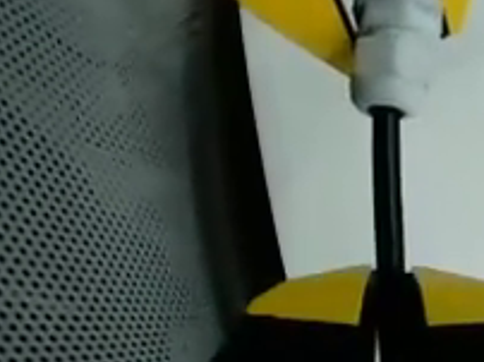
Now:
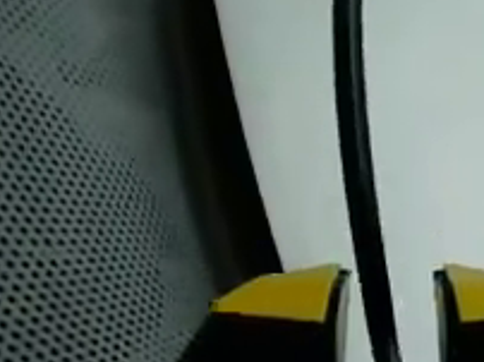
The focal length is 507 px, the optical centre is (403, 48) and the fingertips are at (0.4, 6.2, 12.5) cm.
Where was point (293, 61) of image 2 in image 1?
[320, 146]
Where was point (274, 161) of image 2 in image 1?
[299, 237]
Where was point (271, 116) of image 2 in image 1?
[298, 196]
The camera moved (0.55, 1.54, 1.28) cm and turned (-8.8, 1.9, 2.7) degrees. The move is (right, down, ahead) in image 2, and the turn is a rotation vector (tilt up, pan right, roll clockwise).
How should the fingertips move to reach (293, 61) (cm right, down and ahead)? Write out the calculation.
In image 1: (320, 146)
Lens distortion: too large to triangulate
Estimated depth ≈ 20.7 cm
Right of the camera = (x - centre x) × depth / focal length = (293 - 403) × 20.7 / 507 = -4.5 cm
Down from the camera = (y - centre y) × depth / focal length = (61 - 48) × 20.7 / 507 = 0.5 cm
From the fingertips = (right, down, depth) - fingertips = (-4.5, 0.5, 20.7) - (0.4, 6.2, 12.5) = (-4.9, -5.7, 8.2) cm
If I closed now, would that point be between the fingertips? no
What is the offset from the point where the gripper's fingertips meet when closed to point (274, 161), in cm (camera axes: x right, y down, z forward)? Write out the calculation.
In image 1: (299, 237)
Lens distortion: too large to triangulate
Estimated depth ≈ 18.9 cm
Right of the camera ≈ -5.0 cm
Down from the camera ≈ 4.4 cm
From the fingertips = (right, down, depth) - fingertips = (-5.0, 4.4, 18.9) - (0.4, 6.2, 12.5) = (-5.4, -1.8, 6.4) cm
If I closed now, would that point be between the fingertips? no
